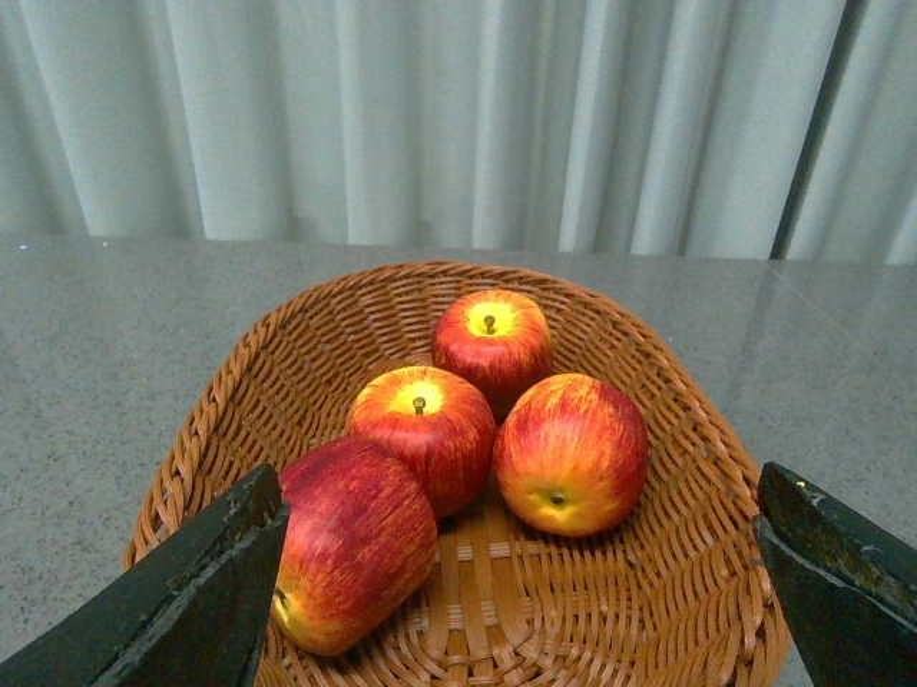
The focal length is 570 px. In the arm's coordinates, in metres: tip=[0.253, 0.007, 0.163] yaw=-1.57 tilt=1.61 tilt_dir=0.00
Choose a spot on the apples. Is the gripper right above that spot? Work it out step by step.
Apples: pixel (473, 431)
Going straight down, the gripper lands: below the image
Gap right in the image ~ 0.001 m
Gap up in the image ~ 0.126 m
Image right, in the arm's axes = (cos(yaw), sin(yaw)) = (cos(-1.57), sin(-1.57)) = (0.001, -1.000)
Image up, in the arm's axes = (-sin(yaw), cos(yaw)) = (1.000, 0.001)
Move = gap right * image right + gap up * image up = 0.001 * (0.001, -1.000) + 0.126 * (1.000, 0.001) = (0.126, -0.001) m
New position = tip + move = (0.253, 0.007) + (0.126, -0.001) = (0.379, 0.006) m
Length of the move = sqrt(0.126**2 + (-0.001)**2) = 0.126 m
Lined up (within 0.02 m)? 0.126 >= 0.02, so no
